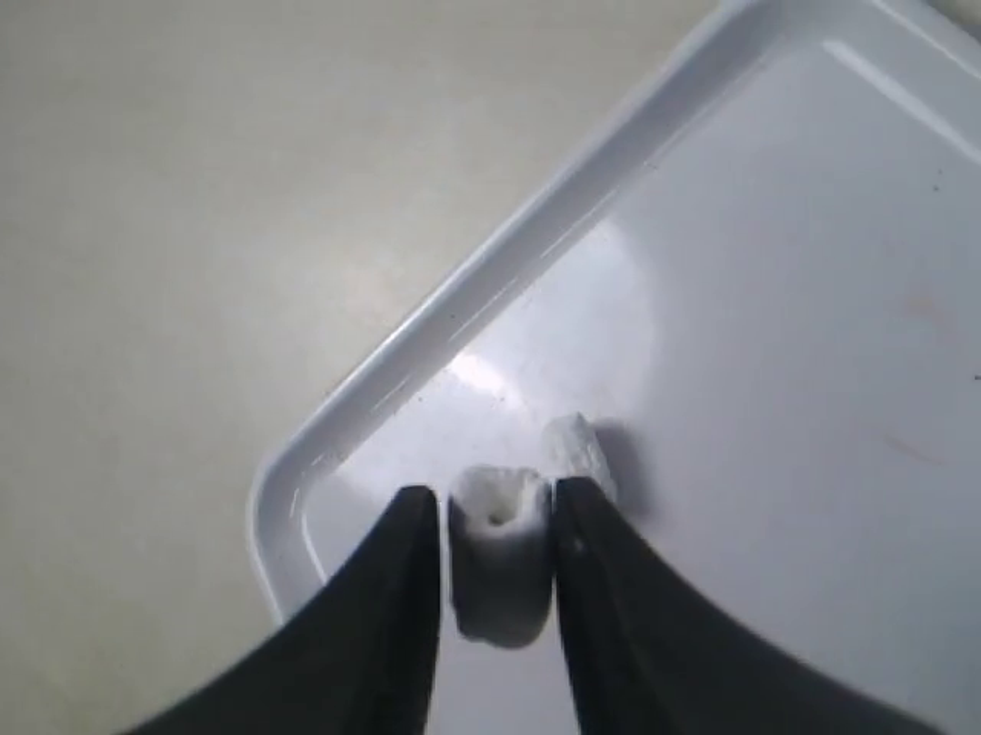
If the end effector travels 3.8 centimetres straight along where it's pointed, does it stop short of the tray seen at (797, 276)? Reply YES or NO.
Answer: YES
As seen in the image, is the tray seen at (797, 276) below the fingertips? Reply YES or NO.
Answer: NO
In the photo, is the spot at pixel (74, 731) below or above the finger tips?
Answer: below
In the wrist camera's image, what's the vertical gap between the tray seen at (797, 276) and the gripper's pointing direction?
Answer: 2.2 centimetres up
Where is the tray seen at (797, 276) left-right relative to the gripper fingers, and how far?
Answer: 7.6 centimetres right
